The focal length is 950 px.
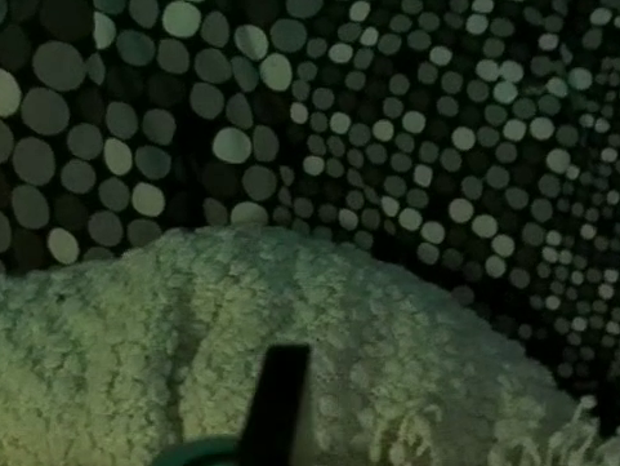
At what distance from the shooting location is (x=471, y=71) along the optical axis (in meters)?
0.529

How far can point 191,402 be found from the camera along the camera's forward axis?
42.7 cm

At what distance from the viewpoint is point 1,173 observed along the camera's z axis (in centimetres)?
61.2

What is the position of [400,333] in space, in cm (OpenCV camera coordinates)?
(4.3, 4.8, 44.3)

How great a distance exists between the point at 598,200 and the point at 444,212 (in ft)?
0.278

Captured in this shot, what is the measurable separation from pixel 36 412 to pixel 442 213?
0.772 feet

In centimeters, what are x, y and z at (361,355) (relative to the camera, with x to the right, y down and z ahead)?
(2.4, 5.7, 43.5)

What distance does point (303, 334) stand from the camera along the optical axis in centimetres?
43.3

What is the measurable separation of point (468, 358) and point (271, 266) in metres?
0.106

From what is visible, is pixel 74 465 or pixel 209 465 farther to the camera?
pixel 74 465

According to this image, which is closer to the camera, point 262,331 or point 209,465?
point 209,465

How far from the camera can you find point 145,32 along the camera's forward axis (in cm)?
57.2

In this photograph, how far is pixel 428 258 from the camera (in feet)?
1.730

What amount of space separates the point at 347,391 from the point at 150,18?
268mm

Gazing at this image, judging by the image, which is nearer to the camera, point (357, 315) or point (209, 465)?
point (209, 465)

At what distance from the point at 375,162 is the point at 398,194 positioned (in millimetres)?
23

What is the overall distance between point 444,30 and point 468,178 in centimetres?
8.8

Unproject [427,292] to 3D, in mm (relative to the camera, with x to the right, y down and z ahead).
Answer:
(59, 30, 471)

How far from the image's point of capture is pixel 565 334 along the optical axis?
50.5cm

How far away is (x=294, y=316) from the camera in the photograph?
445mm

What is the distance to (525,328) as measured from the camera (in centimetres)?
51.1
